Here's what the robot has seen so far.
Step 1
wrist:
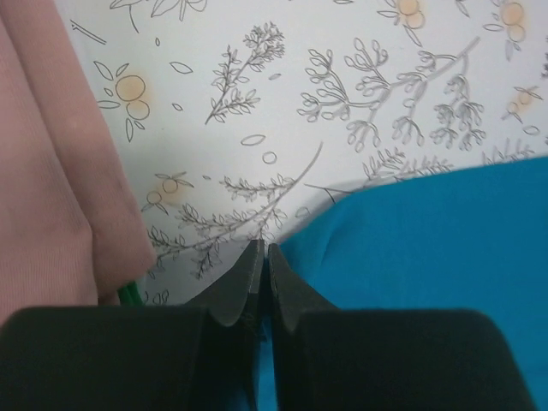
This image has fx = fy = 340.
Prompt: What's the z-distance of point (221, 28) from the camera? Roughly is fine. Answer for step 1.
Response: ~0.15 metres

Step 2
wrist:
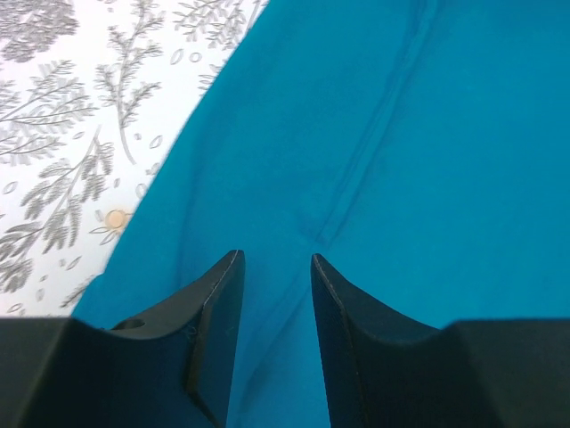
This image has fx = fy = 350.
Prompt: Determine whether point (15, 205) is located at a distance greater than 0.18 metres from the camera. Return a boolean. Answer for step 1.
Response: false

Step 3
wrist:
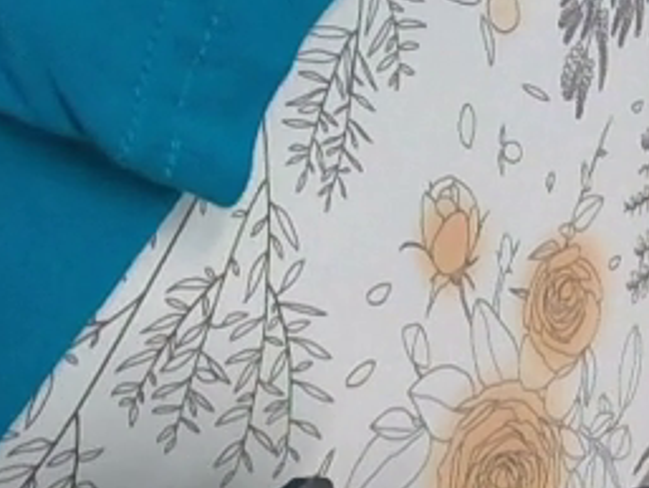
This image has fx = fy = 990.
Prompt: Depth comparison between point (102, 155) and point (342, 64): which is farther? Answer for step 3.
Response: point (342, 64)

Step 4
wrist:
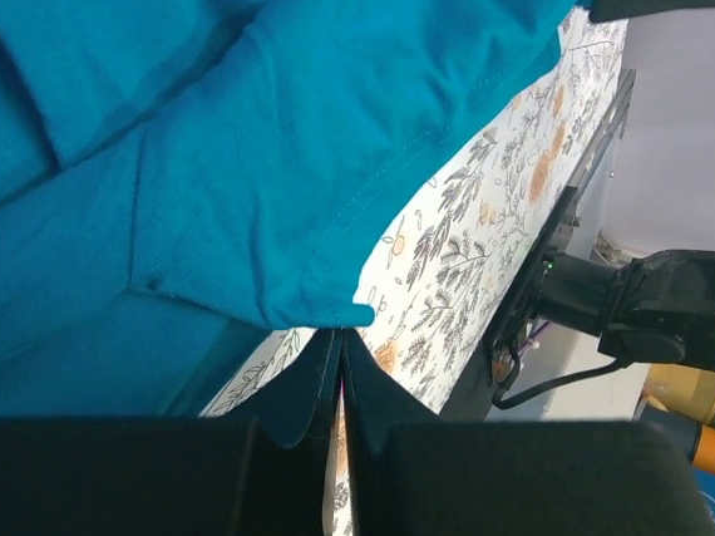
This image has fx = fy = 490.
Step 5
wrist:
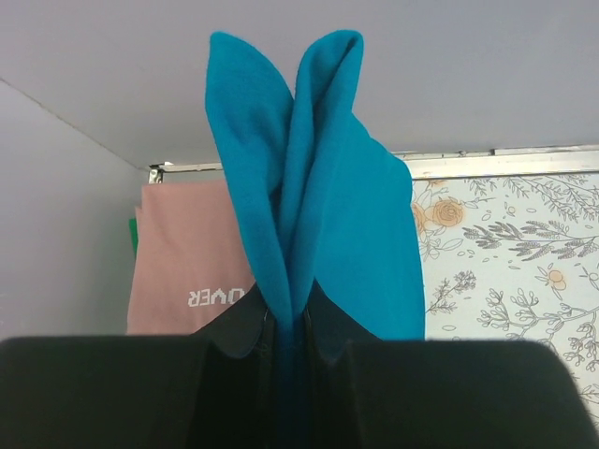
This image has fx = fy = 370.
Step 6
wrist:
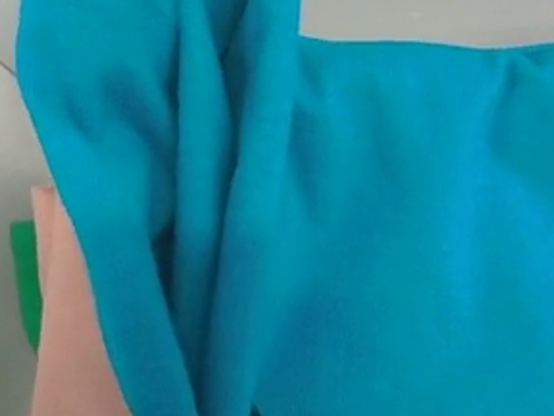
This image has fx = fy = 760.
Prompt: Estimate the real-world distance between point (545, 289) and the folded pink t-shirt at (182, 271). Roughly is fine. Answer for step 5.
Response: ~0.31 metres

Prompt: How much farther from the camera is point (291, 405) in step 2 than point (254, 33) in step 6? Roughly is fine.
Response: 0.05 metres

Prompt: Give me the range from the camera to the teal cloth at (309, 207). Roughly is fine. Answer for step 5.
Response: ~0.13 metres

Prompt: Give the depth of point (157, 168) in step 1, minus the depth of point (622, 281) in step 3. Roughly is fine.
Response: -0.08 metres

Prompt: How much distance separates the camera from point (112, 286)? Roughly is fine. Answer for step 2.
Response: ~0.18 metres

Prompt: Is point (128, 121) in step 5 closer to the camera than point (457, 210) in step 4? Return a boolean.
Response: false

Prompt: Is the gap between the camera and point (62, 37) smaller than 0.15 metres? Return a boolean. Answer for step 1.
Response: true

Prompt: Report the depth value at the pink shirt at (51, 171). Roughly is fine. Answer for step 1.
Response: ~0.10 metres

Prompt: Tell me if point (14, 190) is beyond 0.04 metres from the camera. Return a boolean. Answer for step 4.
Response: true

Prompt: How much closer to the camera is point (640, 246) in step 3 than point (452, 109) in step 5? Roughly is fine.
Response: 0.06 metres

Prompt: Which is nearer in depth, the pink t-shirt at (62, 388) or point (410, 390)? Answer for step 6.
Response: point (410, 390)

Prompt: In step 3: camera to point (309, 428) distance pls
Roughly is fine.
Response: ~0.18 metres

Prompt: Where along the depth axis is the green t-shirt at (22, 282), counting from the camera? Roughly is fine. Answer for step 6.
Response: ~0.29 metres

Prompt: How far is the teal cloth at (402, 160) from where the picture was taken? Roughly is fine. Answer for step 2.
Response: ~0.22 metres

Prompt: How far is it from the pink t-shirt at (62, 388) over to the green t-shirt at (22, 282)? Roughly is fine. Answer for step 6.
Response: ~0.08 metres

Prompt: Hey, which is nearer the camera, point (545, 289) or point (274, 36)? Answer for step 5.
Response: point (274, 36)

